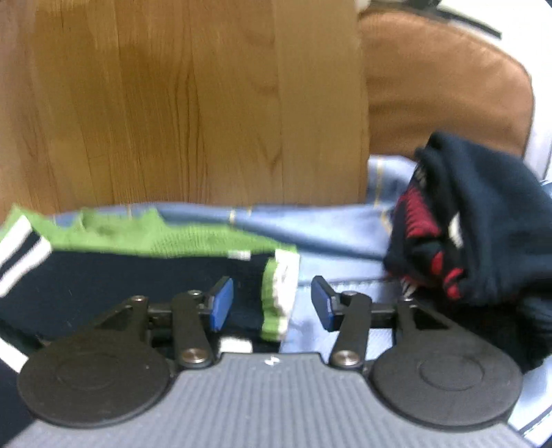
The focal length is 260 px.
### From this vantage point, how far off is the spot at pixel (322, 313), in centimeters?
Around 11 centimeters.

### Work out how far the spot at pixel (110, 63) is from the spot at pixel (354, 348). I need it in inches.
Around 14 inches.

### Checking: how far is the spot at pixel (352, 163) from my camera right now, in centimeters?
Around 28 centimeters.

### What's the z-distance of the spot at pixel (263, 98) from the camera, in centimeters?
Around 25 centimeters.

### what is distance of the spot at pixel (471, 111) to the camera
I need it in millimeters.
Around 256 millimeters.

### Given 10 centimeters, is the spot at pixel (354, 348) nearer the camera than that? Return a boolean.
True

